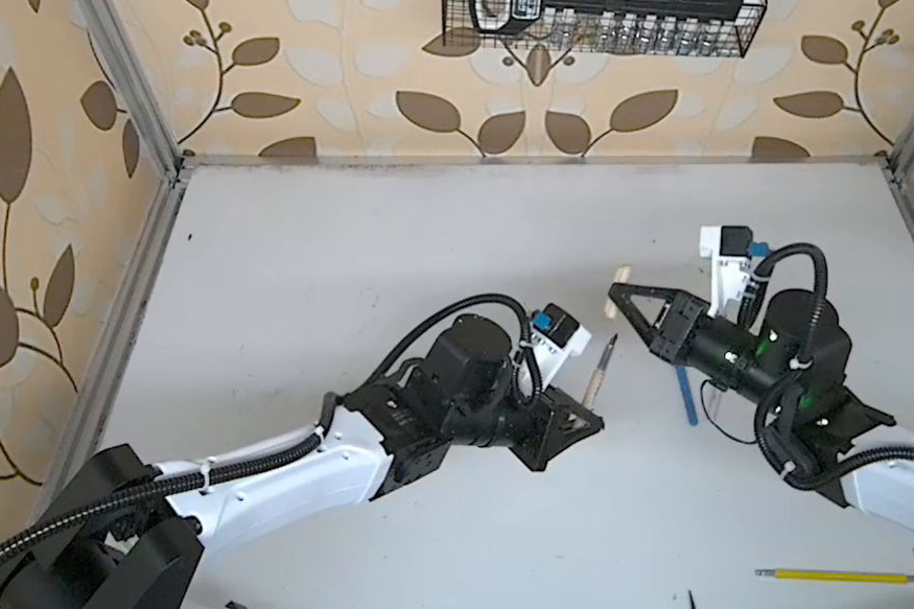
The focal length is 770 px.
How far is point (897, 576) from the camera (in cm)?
82.4
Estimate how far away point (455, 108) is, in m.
1.187
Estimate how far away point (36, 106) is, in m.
0.915
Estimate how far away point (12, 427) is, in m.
0.863
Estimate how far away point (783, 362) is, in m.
0.624
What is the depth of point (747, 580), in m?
0.827
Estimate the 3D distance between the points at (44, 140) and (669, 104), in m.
0.853
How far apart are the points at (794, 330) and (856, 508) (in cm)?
14.4
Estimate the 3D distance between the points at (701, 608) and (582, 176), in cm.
64.7
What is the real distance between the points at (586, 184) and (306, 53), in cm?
47.6
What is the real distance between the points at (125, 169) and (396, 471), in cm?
78.6
